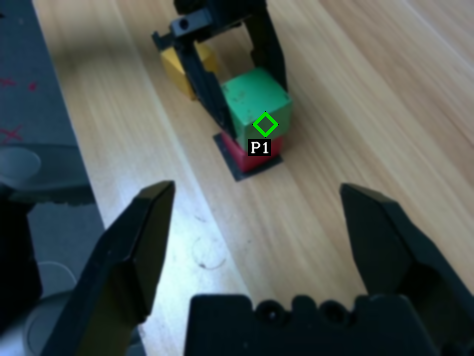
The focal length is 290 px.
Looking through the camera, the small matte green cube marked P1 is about 20.9cm away.
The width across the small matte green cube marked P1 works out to 4.3cm.
